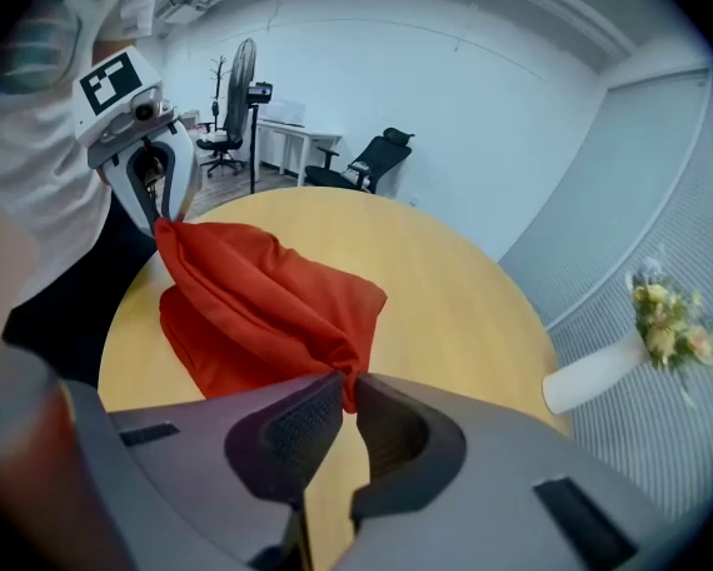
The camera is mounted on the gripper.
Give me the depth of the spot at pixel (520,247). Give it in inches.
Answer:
55.2 inches.
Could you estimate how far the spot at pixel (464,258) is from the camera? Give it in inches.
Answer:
21.4 inches.
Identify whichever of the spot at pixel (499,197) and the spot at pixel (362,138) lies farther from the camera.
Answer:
The spot at pixel (362,138).
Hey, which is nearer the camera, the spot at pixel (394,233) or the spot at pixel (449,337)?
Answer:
The spot at pixel (449,337).
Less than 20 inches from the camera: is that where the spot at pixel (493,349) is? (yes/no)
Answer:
Yes.
